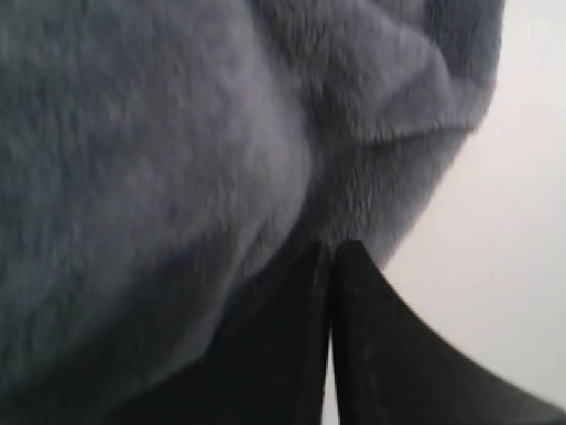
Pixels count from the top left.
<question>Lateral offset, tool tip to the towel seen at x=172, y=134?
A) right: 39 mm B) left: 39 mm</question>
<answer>B</answer>
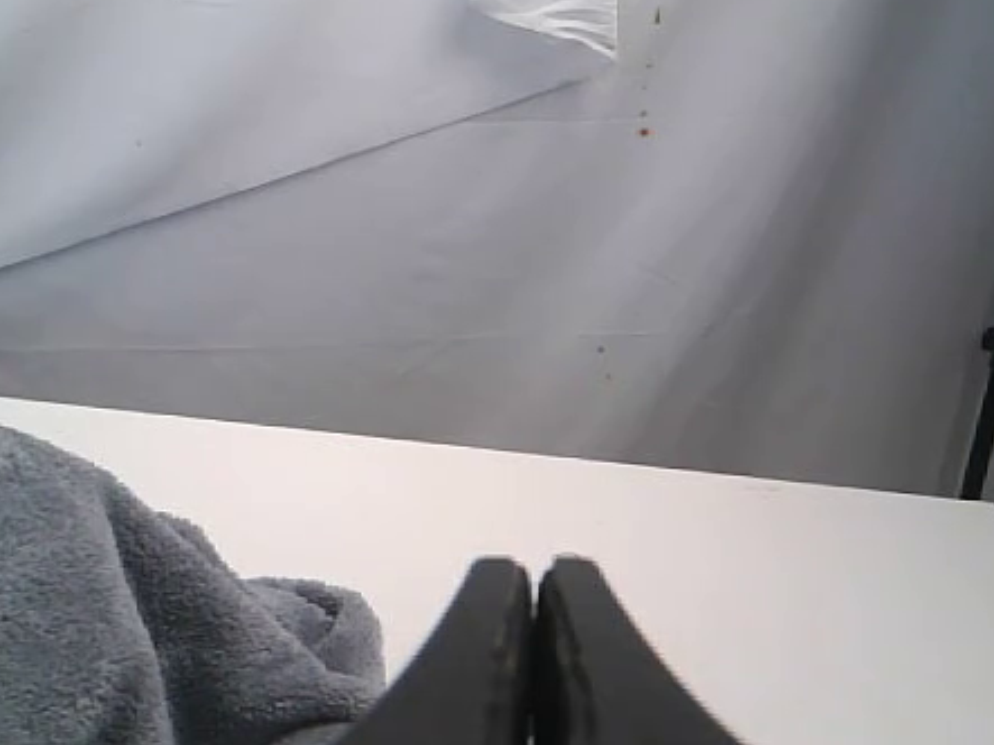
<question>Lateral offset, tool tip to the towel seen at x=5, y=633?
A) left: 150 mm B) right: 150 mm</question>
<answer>A</answer>
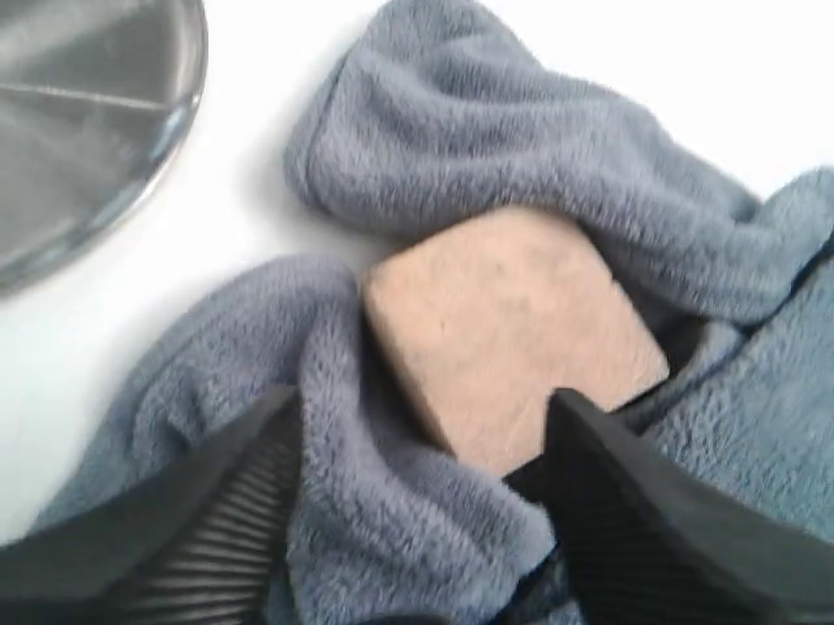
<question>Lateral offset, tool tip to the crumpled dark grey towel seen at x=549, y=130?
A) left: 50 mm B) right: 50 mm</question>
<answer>B</answer>
